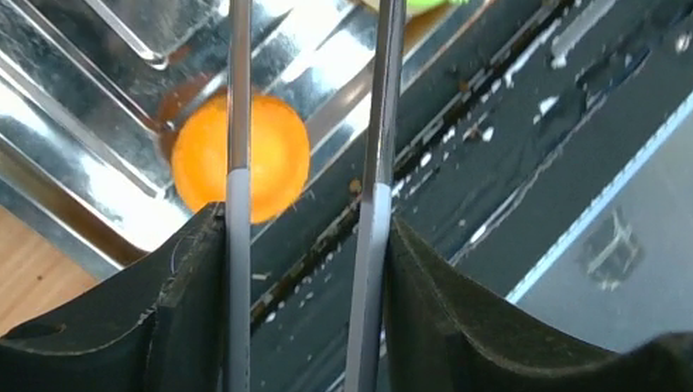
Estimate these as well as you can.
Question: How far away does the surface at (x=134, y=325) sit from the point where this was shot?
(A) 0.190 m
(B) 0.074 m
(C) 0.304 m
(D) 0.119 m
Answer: B

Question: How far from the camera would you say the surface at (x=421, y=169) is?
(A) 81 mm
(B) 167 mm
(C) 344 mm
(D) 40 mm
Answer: C

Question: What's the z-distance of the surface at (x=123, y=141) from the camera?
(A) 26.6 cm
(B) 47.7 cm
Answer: A

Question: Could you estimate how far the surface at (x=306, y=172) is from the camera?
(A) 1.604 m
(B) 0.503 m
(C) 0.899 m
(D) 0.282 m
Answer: D

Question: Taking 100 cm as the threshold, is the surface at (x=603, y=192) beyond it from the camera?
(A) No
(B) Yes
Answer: A

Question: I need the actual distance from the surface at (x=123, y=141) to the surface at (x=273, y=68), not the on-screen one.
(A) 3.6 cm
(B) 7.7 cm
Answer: B

